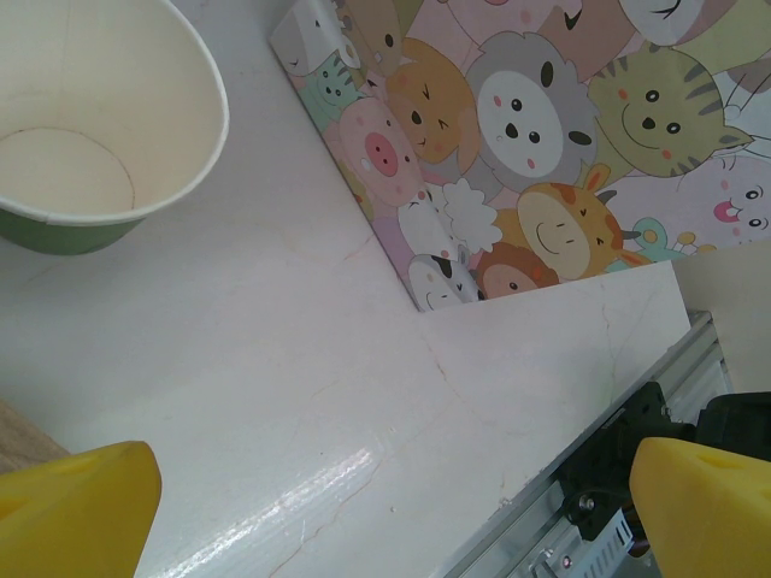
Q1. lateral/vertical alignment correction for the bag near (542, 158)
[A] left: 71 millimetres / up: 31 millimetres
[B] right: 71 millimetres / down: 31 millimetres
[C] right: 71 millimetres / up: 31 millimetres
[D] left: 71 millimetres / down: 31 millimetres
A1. C

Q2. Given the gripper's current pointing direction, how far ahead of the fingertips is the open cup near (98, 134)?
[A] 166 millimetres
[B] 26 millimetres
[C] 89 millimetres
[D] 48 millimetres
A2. A

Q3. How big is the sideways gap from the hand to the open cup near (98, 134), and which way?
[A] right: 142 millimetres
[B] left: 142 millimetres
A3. B

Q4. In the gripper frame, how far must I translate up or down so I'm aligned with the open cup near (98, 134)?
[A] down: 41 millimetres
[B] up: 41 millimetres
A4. B

